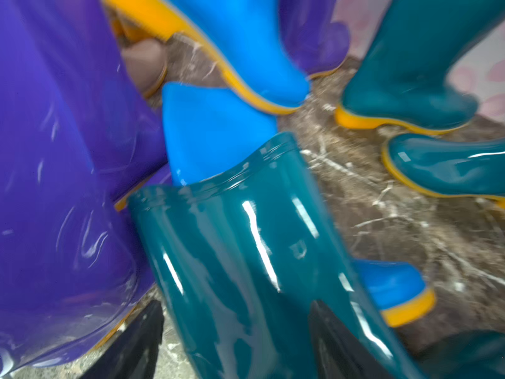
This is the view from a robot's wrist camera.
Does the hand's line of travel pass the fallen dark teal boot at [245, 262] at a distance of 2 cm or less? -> no
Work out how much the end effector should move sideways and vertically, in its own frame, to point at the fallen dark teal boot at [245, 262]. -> right 0.9 cm and down 4.2 cm
